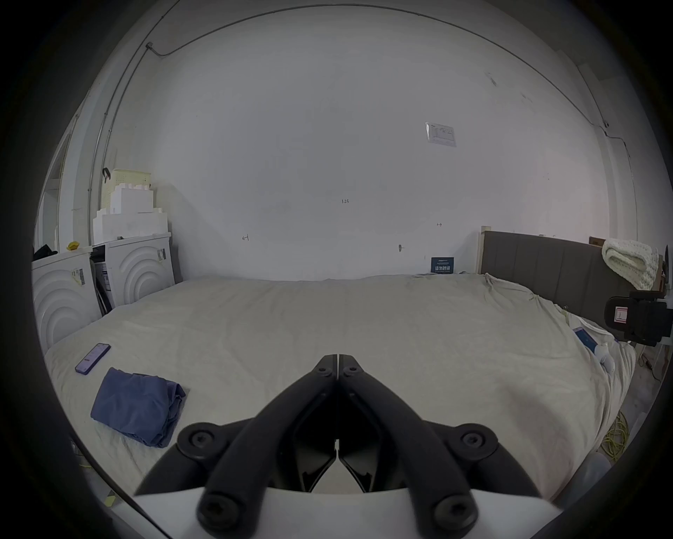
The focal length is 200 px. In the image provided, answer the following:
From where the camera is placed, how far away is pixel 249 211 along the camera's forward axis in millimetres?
1152

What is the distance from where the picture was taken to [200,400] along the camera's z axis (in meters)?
0.270

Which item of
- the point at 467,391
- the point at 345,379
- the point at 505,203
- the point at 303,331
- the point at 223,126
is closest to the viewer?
the point at 345,379

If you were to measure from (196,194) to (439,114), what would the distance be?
5.927ft

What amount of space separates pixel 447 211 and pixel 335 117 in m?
0.938

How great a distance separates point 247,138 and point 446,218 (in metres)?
1.414

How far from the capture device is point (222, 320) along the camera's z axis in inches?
23.52

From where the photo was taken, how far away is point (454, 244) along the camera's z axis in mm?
1178

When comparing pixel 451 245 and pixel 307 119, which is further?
pixel 451 245

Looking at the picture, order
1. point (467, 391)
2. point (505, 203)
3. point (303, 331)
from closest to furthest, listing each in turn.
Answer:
1. point (467, 391)
2. point (303, 331)
3. point (505, 203)

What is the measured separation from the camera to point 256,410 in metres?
0.277

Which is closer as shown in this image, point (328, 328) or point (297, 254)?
point (328, 328)

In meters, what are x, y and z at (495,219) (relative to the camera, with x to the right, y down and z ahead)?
(1.160, -0.375, 1.123)

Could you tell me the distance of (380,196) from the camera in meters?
1.128

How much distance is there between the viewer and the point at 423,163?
1.074 meters

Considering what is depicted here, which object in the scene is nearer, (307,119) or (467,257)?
(307,119)

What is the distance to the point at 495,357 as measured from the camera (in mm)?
365

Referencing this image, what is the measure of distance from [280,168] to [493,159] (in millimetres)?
1533

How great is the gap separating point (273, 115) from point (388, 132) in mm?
760

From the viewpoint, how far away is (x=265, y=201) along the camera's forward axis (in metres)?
1.139

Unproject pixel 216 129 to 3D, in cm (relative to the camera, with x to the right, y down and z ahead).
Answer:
(-86.9, -101.1, 101.6)

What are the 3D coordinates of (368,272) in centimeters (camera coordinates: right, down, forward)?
(19.4, 1.6, 122.4)

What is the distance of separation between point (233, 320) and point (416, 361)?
1.871ft
